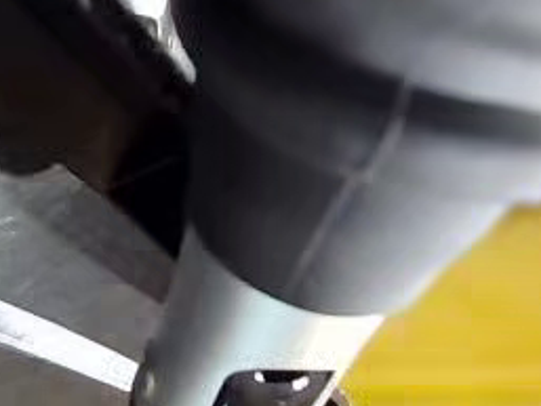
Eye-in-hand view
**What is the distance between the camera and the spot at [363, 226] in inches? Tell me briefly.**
Measured from the camera, the spot at [363, 226] is 2.7 inches away.

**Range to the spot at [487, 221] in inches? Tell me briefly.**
The camera is separated from the spot at [487, 221] by 3.0 inches.

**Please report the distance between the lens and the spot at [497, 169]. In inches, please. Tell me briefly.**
The spot at [497, 169] has a depth from the camera of 2.5 inches.

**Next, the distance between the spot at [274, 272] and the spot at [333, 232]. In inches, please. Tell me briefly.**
The distance of the spot at [274, 272] from the spot at [333, 232] is about 0.5 inches.

